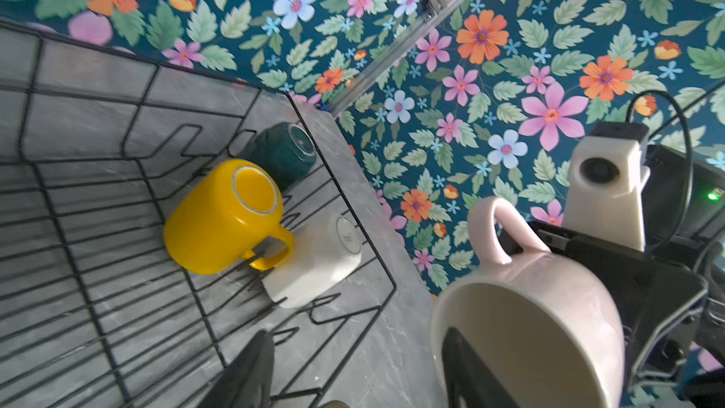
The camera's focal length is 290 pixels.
the yellow mug at <229, 215> fingertip range - 8.1 inches.
the white mug at <546, 301> left or right of hand - Right.
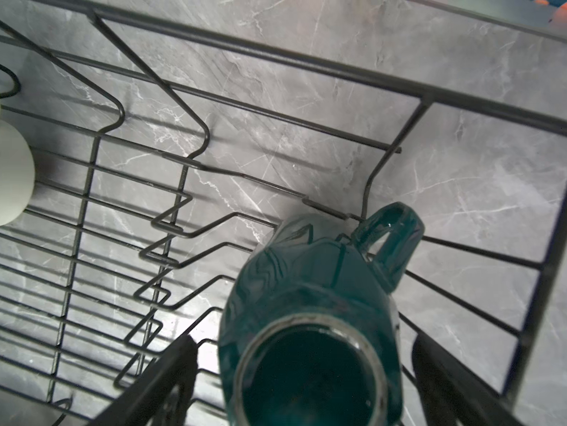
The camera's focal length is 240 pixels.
the dish rack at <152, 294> fingertip range - 7.3 inches.
